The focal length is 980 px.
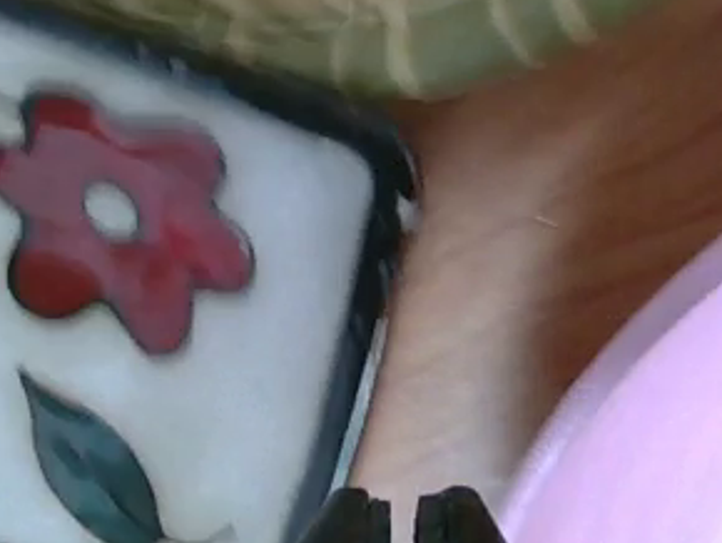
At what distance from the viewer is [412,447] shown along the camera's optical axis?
147mm

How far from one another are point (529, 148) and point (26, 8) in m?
0.065

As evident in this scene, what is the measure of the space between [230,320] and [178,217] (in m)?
0.016

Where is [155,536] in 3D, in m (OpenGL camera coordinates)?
(-0.031, -0.040, -0.151)

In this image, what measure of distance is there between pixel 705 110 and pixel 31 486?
11.2 cm

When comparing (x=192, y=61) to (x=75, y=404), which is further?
(x=75, y=404)

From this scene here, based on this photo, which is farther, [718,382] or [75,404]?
[75,404]

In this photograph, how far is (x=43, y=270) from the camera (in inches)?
5.28

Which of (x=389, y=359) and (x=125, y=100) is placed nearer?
(x=125, y=100)

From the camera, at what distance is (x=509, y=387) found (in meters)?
0.139

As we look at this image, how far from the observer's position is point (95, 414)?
144 millimetres

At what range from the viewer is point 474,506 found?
0.293 ft

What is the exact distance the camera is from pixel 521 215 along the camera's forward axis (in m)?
0.127

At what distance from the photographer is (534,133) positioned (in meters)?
0.122

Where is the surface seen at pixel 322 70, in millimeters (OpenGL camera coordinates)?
(-5, 25, -121)

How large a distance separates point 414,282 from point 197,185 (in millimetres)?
33

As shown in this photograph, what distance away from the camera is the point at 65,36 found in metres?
0.120

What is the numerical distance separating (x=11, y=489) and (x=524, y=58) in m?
0.102

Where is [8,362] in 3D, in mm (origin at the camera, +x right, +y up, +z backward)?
(-51, -13, -144)

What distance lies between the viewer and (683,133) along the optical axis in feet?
0.383
